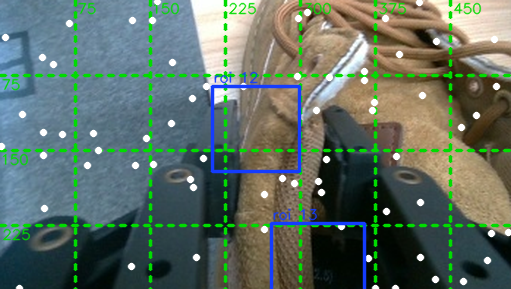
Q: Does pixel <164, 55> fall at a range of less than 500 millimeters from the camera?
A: no
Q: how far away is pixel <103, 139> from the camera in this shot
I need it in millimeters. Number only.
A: 831
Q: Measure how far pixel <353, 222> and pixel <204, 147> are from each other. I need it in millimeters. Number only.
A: 44
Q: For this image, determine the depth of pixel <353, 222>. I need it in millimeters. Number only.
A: 85
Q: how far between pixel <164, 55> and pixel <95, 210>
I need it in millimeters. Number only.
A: 454
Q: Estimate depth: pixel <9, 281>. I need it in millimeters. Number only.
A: 50
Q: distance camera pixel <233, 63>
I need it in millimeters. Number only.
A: 230
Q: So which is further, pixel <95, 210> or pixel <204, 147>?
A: pixel <95, 210>
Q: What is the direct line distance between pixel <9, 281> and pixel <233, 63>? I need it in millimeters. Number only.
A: 198
